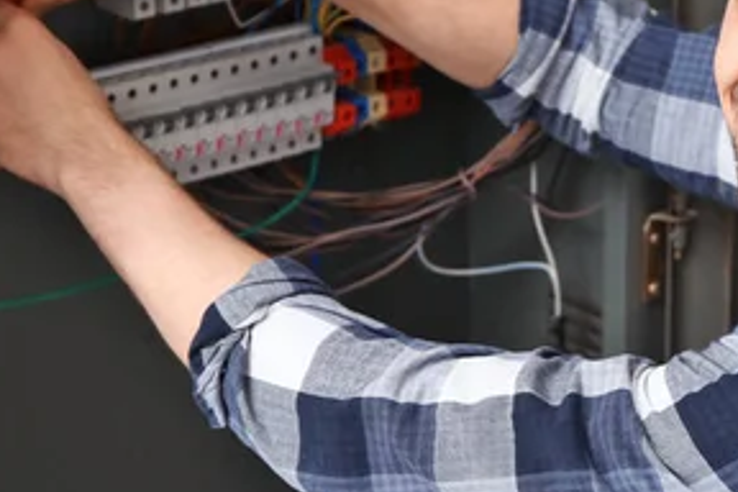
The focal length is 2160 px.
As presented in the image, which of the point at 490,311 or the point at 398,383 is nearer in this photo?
the point at 398,383

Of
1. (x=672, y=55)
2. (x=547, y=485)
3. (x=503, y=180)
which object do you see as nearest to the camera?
(x=547, y=485)

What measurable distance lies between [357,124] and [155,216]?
0.63 m

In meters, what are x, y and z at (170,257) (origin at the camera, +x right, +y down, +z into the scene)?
(-0.17, 0.01, 1.87)

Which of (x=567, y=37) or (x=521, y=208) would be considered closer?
(x=567, y=37)

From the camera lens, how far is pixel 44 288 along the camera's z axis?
235cm

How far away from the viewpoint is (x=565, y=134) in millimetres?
2299

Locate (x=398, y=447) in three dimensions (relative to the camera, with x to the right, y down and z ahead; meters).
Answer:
(0.02, 0.16, 1.73)

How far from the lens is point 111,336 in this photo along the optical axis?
7.98 ft

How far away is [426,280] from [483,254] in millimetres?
79

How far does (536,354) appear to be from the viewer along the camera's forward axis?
1.76 meters

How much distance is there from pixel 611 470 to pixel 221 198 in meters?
0.88

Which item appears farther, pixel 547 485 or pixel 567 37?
pixel 567 37

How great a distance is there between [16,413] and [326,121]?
47cm

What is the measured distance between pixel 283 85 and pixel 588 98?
341 millimetres

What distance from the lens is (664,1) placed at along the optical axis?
7.61ft

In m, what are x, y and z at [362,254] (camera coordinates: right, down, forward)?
(-0.01, 0.01, 2.65)

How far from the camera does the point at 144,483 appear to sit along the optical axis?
251 centimetres

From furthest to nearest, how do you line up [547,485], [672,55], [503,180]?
[503,180], [672,55], [547,485]

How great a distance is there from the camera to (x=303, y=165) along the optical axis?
254 centimetres

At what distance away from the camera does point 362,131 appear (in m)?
2.60

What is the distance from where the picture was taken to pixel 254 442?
181 cm

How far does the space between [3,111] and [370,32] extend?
2.01ft
